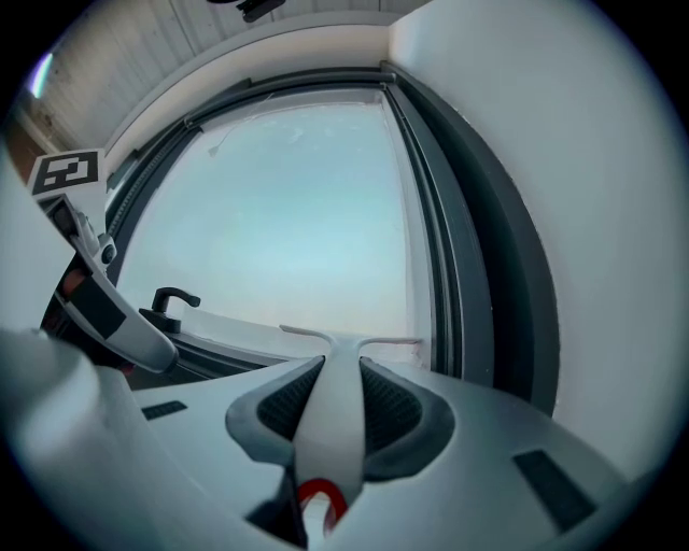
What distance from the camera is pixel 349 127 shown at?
13.16 inches

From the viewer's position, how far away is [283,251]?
210mm

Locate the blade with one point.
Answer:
[350,341]

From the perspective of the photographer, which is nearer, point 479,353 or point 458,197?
point 479,353

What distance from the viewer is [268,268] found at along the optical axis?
0.672 ft

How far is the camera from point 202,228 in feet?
0.73

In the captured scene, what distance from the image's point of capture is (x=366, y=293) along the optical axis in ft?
0.61

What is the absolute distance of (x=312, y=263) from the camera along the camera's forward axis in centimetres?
20.2

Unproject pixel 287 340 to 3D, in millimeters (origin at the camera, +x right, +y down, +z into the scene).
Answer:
(-63, 72, 177)

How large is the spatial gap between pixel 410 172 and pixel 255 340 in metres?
0.32

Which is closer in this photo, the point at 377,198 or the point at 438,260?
the point at 438,260

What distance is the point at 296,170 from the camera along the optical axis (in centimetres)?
28.5

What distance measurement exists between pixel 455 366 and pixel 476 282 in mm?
68

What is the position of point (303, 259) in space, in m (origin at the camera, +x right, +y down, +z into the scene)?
(-0.051, -0.024, 0.204)

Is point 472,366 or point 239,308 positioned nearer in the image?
point 472,366

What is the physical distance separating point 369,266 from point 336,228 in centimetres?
8.5

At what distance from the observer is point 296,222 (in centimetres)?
24.6

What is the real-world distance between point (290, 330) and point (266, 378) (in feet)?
0.40
